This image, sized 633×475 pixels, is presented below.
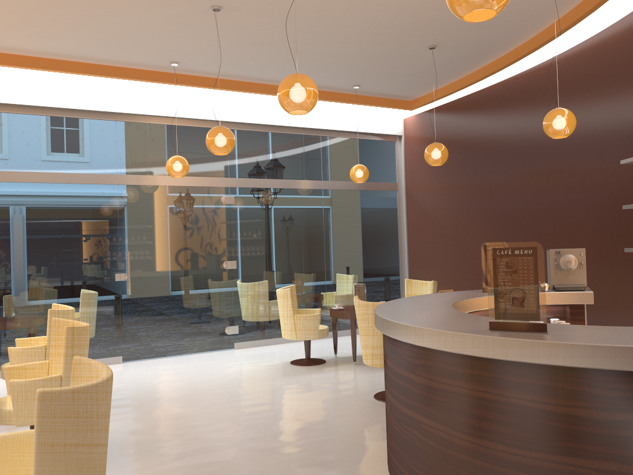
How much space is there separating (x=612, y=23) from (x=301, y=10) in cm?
345

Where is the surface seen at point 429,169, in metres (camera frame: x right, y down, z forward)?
(1.92, -1.15, 9.34)

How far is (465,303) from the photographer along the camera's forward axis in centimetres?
404

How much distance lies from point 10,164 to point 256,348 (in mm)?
4254

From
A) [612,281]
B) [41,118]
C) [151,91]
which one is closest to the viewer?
[612,281]

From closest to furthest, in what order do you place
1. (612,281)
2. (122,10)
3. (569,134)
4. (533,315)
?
(533,315) < (569,134) < (122,10) < (612,281)

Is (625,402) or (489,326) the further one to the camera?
(489,326)

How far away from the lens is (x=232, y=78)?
311 inches

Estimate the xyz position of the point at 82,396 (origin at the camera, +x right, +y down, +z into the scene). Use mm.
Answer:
(-944, 640, 2211)

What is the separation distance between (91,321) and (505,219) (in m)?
5.92

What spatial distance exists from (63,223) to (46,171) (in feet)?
2.39

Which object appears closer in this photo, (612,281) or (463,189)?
(612,281)

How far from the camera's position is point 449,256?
894cm

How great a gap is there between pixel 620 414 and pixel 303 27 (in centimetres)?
521

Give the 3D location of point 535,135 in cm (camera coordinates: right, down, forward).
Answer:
(287, -135, 721)

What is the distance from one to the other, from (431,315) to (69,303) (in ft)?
18.9

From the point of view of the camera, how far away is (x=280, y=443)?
4.28 m

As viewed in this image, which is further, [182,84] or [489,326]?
[182,84]

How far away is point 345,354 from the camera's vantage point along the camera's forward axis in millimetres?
7725

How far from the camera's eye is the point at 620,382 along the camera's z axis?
218cm

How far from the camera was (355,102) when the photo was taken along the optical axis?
353 inches

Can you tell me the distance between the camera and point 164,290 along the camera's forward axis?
7.95 metres

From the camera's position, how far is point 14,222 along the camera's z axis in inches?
279
